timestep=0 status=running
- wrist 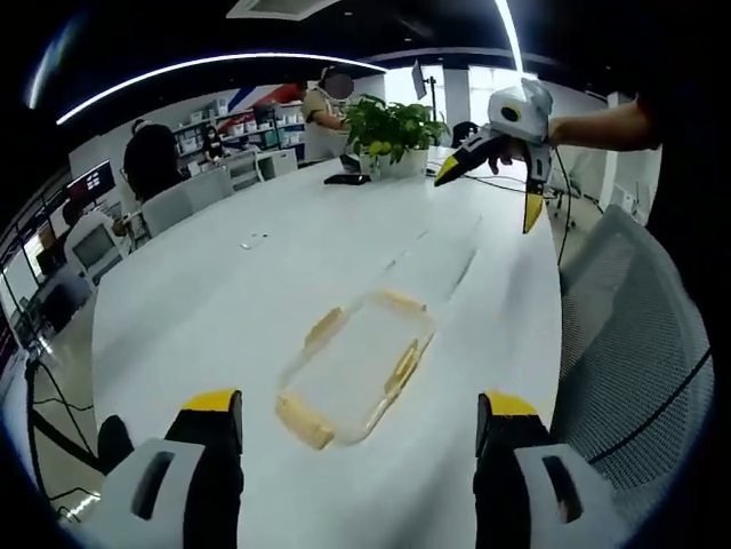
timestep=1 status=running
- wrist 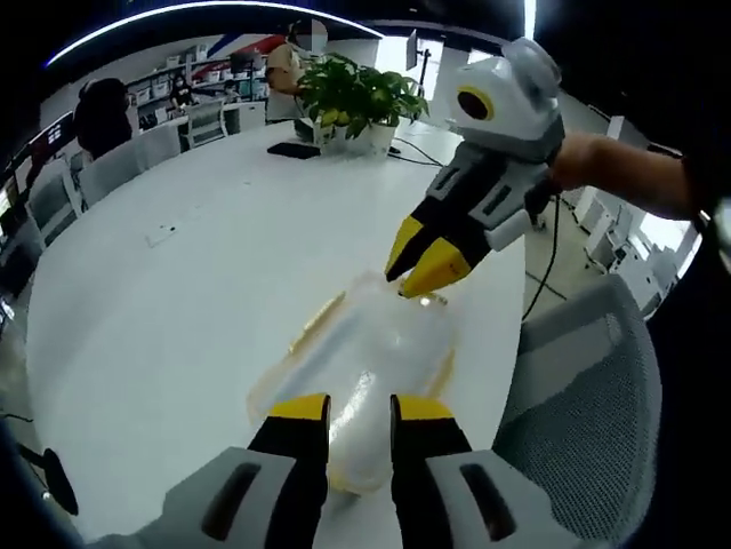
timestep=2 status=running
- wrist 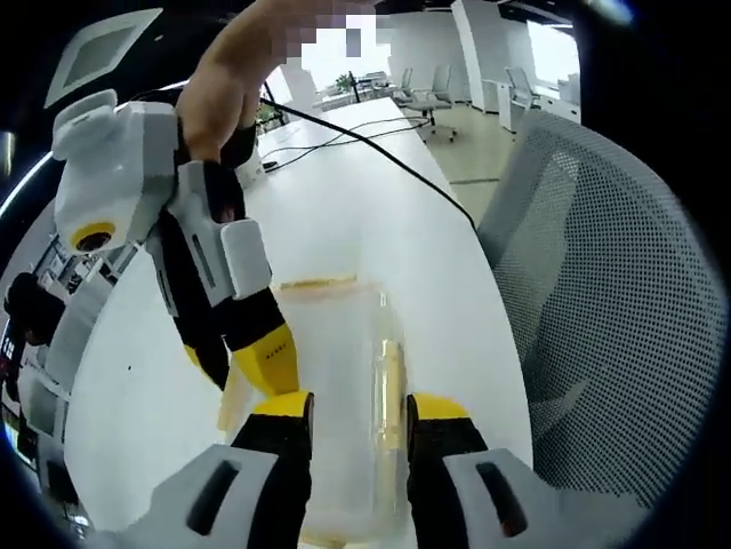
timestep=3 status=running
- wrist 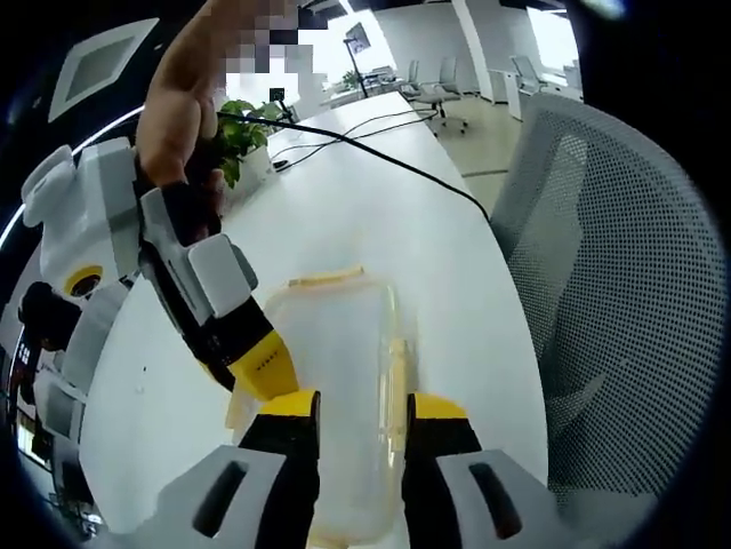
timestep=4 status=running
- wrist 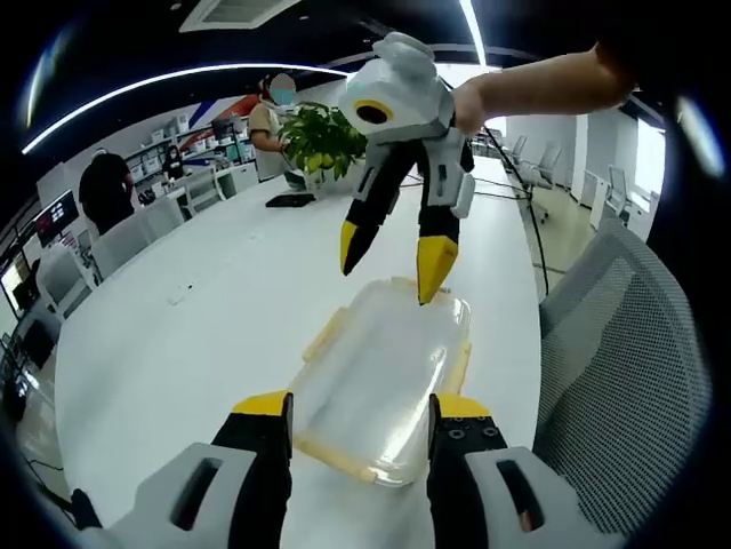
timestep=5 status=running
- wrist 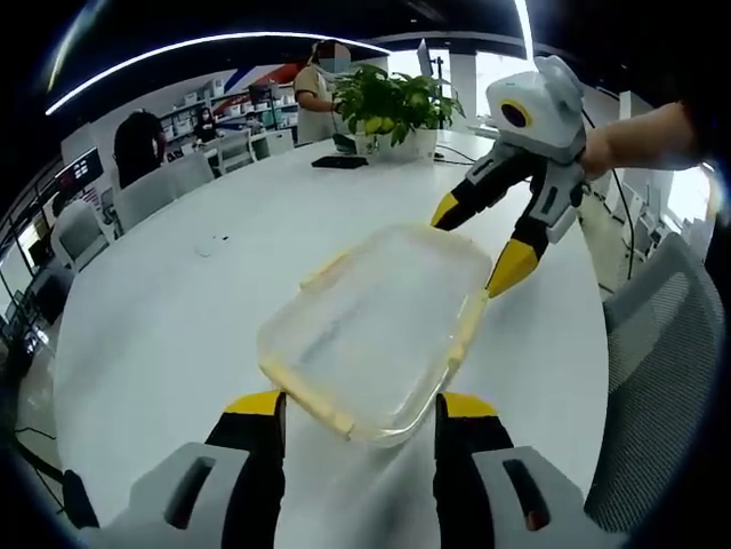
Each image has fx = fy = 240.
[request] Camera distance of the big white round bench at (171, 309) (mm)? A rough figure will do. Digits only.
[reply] 250
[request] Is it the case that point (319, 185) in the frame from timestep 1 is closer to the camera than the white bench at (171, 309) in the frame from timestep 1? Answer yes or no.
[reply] No
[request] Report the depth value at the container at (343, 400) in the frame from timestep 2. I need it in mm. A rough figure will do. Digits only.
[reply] 188
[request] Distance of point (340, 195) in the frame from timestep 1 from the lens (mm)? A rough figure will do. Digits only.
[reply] 474
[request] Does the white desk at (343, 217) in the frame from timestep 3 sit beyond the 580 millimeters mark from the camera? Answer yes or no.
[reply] No
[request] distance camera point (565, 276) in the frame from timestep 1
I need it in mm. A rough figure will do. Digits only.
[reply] 1887
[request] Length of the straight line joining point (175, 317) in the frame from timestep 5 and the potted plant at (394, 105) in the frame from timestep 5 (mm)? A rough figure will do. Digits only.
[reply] 699
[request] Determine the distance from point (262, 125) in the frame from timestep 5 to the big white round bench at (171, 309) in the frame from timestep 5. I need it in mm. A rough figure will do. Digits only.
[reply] 4842
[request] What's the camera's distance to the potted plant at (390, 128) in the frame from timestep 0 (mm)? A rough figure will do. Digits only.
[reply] 699
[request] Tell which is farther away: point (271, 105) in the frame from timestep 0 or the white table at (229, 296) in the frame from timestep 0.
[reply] point (271, 105) in the frame from timestep 0
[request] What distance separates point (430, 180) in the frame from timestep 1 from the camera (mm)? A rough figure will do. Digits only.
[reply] 611
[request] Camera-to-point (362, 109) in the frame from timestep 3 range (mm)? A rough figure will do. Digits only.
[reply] 1023
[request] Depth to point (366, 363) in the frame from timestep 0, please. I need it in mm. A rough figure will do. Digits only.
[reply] 242
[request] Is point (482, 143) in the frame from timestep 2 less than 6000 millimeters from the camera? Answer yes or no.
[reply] Yes
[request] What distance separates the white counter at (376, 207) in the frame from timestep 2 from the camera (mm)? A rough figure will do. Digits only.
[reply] 362
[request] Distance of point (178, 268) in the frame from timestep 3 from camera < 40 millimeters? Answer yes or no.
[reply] No
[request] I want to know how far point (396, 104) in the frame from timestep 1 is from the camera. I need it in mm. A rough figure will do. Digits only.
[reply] 558
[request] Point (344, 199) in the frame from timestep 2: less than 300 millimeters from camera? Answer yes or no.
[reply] No
